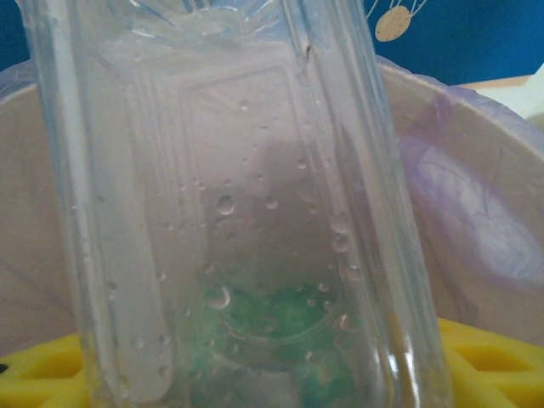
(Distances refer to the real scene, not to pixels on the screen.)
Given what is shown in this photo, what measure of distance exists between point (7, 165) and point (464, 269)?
0.688ft

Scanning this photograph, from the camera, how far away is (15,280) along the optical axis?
0.540 ft

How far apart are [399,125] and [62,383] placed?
159mm

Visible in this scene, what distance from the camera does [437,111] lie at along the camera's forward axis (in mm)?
146

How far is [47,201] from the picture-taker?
169 mm

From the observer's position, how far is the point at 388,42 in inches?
13.31

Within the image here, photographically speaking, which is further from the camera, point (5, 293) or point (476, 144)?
point (5, 293)

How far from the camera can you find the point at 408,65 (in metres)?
0.37

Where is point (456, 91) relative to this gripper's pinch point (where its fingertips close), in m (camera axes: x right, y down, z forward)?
(0.077, -0.083, 0.048)

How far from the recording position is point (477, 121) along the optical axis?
135mm

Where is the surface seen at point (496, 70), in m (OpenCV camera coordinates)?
(0.273, -0.162, 0.403)

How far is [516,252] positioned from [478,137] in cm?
4.8

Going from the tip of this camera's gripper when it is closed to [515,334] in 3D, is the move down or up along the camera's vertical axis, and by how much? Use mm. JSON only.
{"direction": "down", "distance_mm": 18}

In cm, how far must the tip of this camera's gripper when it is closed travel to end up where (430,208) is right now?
11.0

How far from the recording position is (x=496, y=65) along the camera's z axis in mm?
397

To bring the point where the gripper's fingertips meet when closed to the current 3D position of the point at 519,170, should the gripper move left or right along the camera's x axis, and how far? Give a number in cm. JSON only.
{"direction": "right", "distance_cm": 9.3}

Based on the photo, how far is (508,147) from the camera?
5.06 inches

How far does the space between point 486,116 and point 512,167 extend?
23 millimetres

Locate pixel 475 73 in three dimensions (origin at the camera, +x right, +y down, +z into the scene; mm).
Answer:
(246, -157, 400)

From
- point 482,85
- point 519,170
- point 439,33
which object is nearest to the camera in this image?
point 519,170

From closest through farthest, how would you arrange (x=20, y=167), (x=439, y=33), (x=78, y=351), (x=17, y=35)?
1. (x=78, y=351)
2. (x=20, y=167)
3. (x=17, y=35)
4. (x=439, y=33)

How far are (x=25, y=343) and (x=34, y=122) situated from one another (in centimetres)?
11.5

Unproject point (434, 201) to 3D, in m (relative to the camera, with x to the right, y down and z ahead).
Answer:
(0.079, -0.001, 0.161)

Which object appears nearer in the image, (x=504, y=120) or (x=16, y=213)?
(x=504, y=120)

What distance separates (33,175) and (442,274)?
0.678 ft

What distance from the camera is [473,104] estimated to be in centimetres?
13.7

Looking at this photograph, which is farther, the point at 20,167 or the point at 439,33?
the point at 439,33
